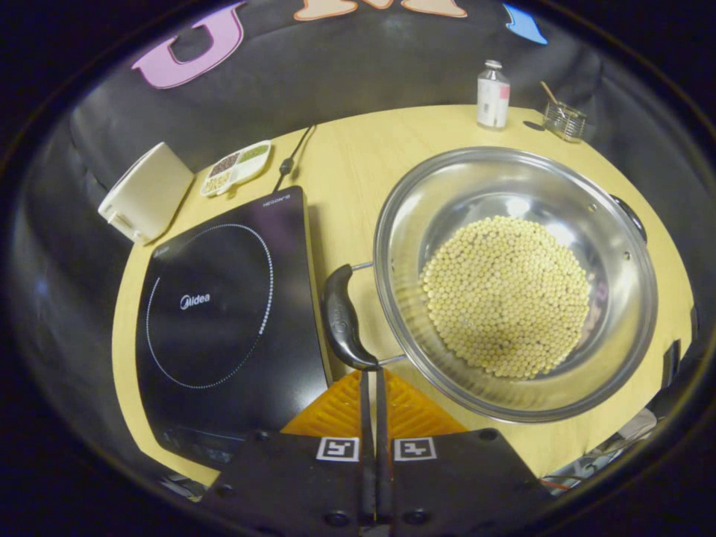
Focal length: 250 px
Prompt: i need the depth for the black induction cooktop located at (227,306)
(A) 85.1 cm (B) 18.9 cm (C) 8.9 cm (D) 40.1 cm
Response: B

Prompt: Tell me the distance between the camera and the steel pot located at (515,284).
(A) 79.1 cm (B) 49.7 cm (C) 19.6 cm (D) 31.2 cm
Response: C

Prompt: Say which is more distant from the camera: the point at (384,213) or the point at (363,408).
(A) the point at (363,408) (B) the point at (384,213)
Response: B

